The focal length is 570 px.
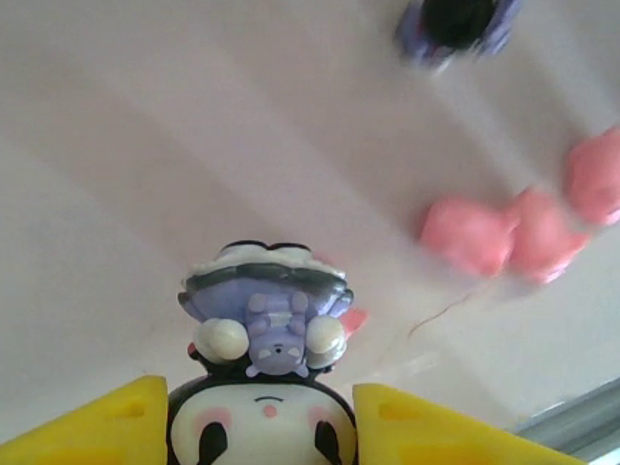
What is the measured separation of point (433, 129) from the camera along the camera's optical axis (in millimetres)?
282

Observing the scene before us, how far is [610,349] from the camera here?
327 millimetres

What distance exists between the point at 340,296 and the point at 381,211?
176 mm

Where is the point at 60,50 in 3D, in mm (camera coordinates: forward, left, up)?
(213, 99, 73)

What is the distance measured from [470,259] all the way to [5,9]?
0.731 feet

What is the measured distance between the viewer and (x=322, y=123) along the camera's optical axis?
0.846ft

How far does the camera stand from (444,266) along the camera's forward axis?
0.28 metres

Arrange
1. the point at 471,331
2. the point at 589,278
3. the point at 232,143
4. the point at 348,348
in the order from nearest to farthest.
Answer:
the point at 232,143, the point at 348,348, the point at 471,331, the point at 589,278

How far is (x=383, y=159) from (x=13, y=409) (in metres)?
0.19

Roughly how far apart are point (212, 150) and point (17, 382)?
0.12m

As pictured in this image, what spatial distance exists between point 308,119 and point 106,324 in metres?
0.12

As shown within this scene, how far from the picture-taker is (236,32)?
0.793 ft

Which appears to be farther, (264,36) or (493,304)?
(493,304)

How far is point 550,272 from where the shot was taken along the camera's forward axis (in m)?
0.28

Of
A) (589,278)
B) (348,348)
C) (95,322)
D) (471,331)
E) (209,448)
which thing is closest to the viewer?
(209,448)

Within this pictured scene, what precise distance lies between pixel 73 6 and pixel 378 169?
15.1 centimetres

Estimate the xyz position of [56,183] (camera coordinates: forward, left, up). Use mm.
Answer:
(212, 100, 19)

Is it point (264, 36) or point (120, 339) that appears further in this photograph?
point (264, 36)

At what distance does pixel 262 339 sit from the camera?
0.09 metres

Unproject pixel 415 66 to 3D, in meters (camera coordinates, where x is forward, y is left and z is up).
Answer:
(0.278, -0.052, 0.082)

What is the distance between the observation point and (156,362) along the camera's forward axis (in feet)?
0.75

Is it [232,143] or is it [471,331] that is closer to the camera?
[232,143]

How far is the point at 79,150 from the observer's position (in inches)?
8.49
